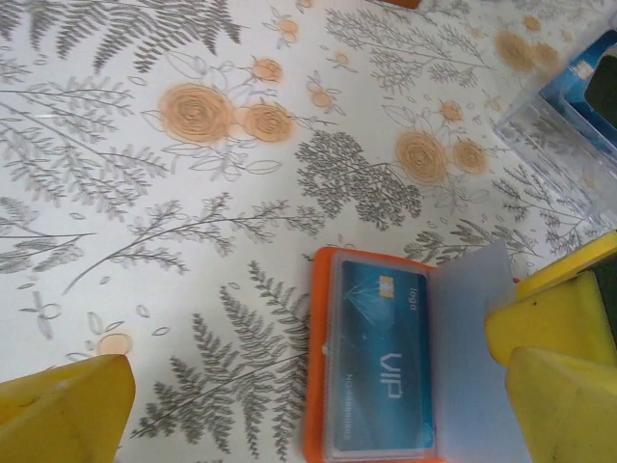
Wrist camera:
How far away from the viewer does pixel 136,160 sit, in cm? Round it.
Pixel 136,160 sits about 19 centimetres away.
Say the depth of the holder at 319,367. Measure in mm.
177 millimetres or so.
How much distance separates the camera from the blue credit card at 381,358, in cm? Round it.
18 centimetres or so.
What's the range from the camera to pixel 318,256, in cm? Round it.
Close to 20 centimetres.
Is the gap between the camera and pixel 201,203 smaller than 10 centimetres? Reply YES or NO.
NO
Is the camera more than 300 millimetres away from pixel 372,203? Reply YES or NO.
NO
